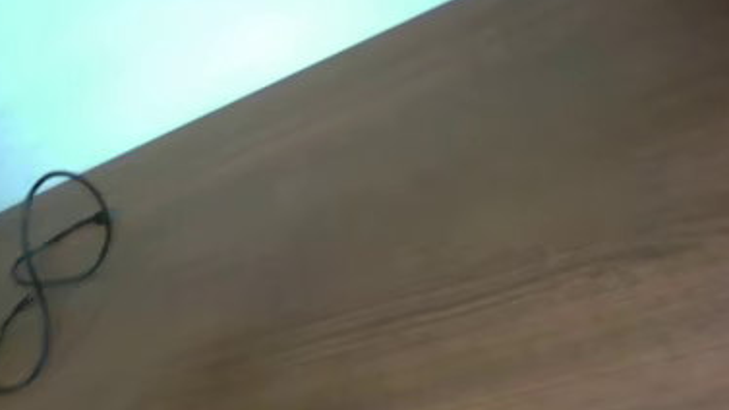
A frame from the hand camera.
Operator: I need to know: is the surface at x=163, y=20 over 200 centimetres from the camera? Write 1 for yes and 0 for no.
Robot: 0
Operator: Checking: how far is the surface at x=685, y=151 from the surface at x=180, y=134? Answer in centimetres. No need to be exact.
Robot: About 57 centimetres.
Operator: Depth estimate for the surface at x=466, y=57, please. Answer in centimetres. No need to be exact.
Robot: About 69 centimetres.
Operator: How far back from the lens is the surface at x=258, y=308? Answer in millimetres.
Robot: About 567 millimetres.
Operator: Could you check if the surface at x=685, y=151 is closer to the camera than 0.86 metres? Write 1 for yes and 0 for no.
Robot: 1
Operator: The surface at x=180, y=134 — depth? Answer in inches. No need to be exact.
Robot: About 32 inches.
